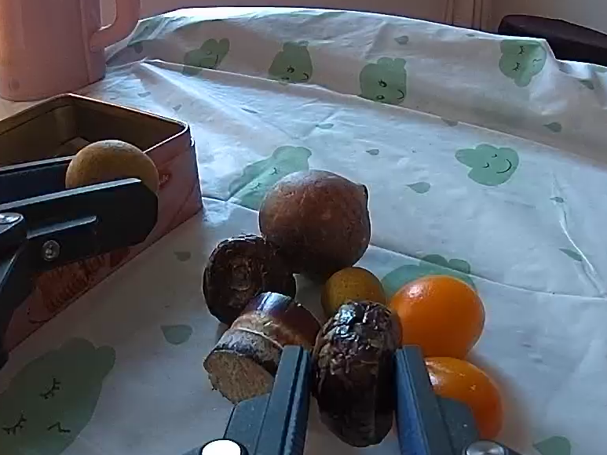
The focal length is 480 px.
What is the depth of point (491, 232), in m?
0.251
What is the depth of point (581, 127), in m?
0.345
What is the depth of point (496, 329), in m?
0.193
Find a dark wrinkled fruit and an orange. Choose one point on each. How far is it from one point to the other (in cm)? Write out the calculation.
Dark wrinkled fruit: pixel (356, 394), depth: about 11.3 cm
Orange: pixel (451, 376), depth: about 13.9 cm
Gap in the image plane: about 3.0 cm
Depth gap = 13.9 - 11.3 = 2.6 cm
Total distance = sqrt(gap in the image plane^2 + depth gap^2) = sqrt(3.0^2 + 2.6^2) = 4.0 cm
